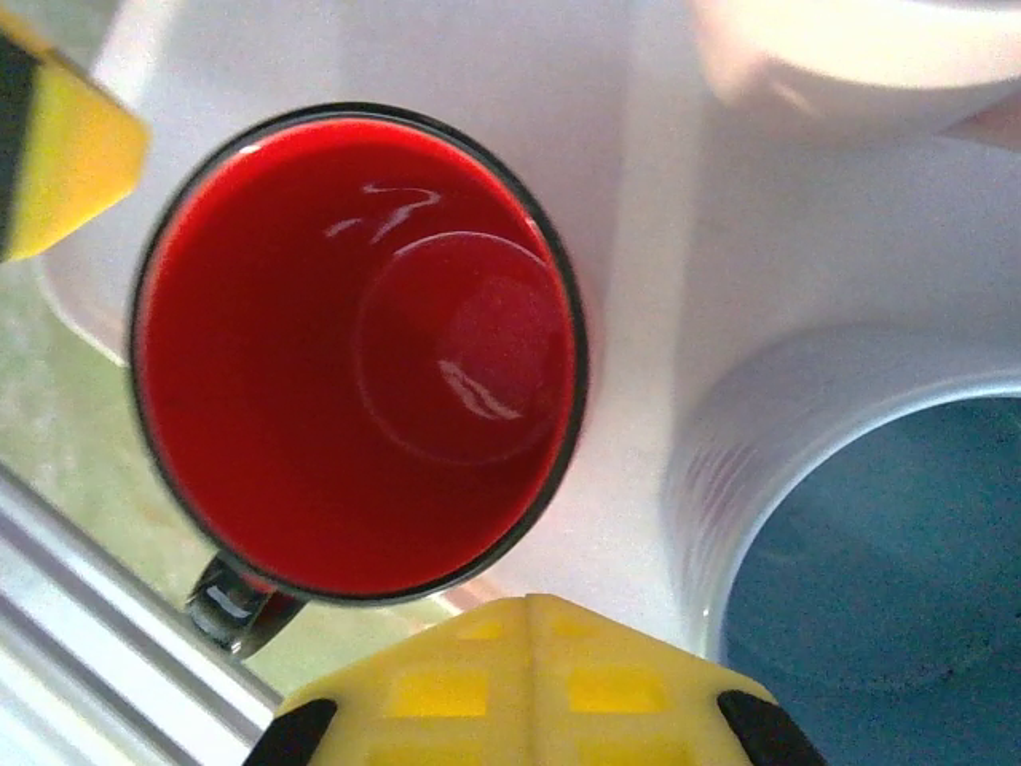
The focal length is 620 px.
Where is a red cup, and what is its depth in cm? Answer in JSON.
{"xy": [359, 350], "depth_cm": 17.9}
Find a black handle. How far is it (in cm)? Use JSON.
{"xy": [235, 613], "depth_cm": 12.8}
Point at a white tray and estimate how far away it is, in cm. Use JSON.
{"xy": [721, 240], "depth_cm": 17.3}
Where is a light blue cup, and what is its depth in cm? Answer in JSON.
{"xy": [846, 490], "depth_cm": 16.6}
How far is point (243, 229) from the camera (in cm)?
12.5
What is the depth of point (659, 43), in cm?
17.1
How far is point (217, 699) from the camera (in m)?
0.228
